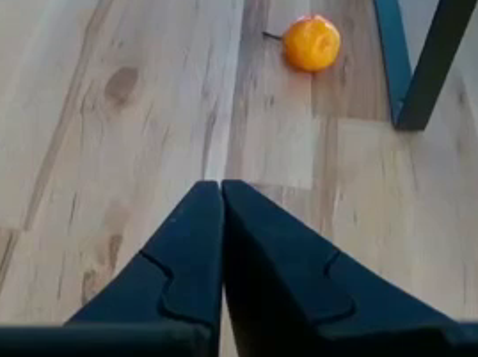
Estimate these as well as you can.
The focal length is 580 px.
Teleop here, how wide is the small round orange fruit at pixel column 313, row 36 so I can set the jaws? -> 31 mm wide.
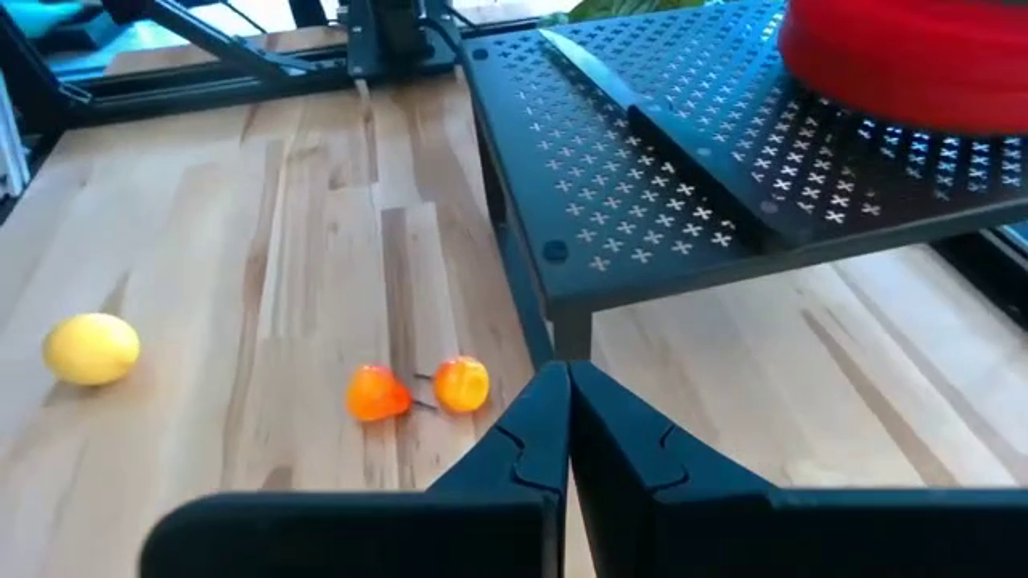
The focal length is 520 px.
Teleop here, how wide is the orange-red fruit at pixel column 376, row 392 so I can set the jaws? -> 33 mm wide.
